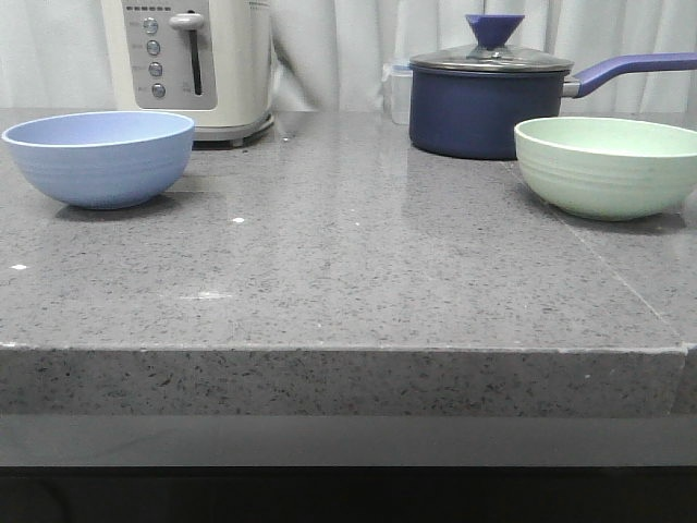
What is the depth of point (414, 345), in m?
0.244
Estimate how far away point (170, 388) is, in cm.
25.2
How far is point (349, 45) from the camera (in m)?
0.783
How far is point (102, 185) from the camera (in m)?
0.372
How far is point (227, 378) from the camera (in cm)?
25.0
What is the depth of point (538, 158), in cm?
37.1
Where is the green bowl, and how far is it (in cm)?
(609, 169), 34.1 cm
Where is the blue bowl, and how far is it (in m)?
(85, 159), 0.356 m
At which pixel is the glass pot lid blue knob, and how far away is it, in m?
(494, 31), 0.553 m
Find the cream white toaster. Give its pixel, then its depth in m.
(208, 62), 0.544 m
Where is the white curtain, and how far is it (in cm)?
(327, 55), 83.8 cm
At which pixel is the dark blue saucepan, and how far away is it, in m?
(472, 102), 0.525 m
